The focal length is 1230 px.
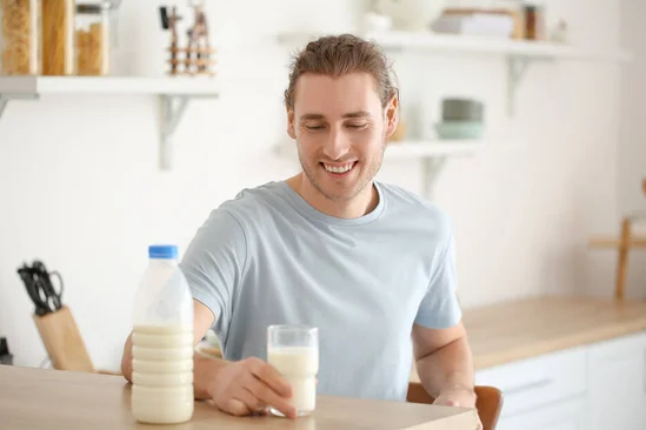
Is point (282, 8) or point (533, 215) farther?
point (533, 215)

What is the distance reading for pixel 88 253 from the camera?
322 centimetres

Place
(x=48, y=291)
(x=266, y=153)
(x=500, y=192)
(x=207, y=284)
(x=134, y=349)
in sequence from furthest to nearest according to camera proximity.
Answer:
(x=500, y=192)
(x=266, y=153)
(x=48, y=291)
(x=207, y=284)
(x=134, y=349)

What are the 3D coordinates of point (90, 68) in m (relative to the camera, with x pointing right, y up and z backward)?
(-0.57, 0.36, -3.01)

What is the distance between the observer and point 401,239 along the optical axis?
244 cm

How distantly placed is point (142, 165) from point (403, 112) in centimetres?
122

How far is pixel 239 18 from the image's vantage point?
3633mm

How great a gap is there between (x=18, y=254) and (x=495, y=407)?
1.30 m

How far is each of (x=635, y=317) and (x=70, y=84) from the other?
2.35 meters

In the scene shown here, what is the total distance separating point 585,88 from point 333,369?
10.5 feet

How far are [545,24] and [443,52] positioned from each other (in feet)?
1.81

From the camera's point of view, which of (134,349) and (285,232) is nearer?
(134,349)

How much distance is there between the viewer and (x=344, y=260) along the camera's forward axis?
2334 millimetres

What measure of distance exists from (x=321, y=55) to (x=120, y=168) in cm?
125

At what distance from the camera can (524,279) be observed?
4.93 metres

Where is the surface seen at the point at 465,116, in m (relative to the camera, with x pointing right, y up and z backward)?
(0.49, 0.34, -4.27)

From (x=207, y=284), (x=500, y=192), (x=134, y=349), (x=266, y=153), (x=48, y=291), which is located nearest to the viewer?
(x=134, y=349)

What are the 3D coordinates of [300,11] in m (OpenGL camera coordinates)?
(-0.07, 0.64, -3.85)

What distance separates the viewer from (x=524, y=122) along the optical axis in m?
4.89

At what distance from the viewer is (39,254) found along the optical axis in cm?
309

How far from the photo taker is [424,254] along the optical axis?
8.05ft

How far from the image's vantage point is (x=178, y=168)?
3.48 metres

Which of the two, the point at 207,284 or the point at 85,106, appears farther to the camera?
the point at 85,106
